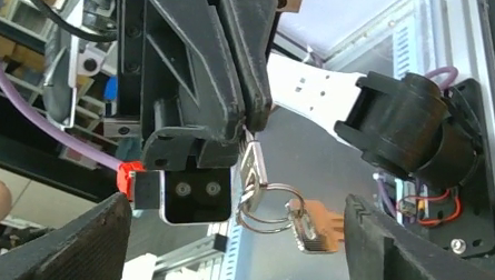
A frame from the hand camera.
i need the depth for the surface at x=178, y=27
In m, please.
0.167 m
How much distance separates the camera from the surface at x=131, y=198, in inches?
11.6 in
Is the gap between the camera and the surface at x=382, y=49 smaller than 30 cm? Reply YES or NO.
NO
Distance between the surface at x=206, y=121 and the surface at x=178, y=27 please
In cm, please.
3.6 cm
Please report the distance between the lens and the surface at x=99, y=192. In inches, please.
171.0 in
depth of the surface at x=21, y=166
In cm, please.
405.3 cm
